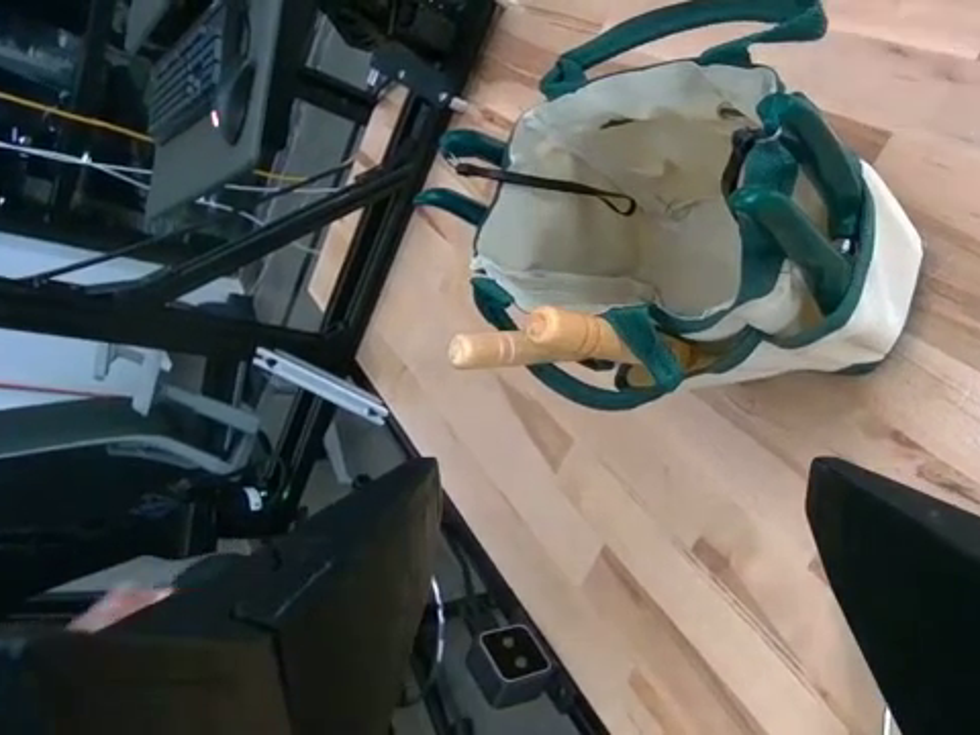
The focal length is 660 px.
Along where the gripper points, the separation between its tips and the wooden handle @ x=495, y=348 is 7.3 inches.
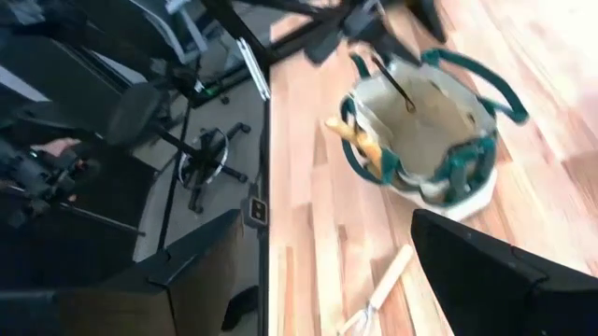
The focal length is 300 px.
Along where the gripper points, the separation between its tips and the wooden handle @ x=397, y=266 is 9.4 inches.
